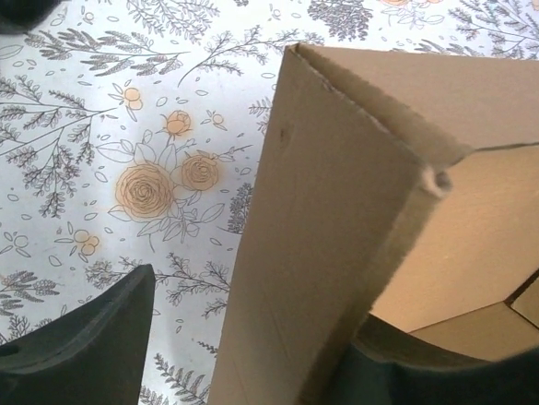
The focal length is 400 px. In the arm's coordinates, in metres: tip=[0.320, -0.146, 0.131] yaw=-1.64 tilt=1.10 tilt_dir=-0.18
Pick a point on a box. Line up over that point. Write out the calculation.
Box: pixel (439, 168)
Spot straight below the gripper: (224, 275)
Gap right in the picture ≈ 0.014 m
Gap up in the picture ≈ 0.009 m
Picture right, in the arm's axes = (cos(yaw), sin(yaw)) = (cos(-1.64), sin(-1.64)) = (-0.069, -0.998)
Picture up, in the arm's axes = (-sin(yaw), cos(yaw)) = (0.998, -0.069)
Move = gap right × picture right + gap up × picture up = 0.014 × (-0.069, -0.998) + 0.009 × (0.998, -0.069) = (0.008, -0.015) m
New position = tip + move = (0.320, -0.146) + (0.008, -0.015) = (0.328, -0.161) m
Length of the move = √(0.008² + (-0.015)²) = 0.017 m
Lined up already (within 0.02 m)? 0.017 < 0.02, so yes
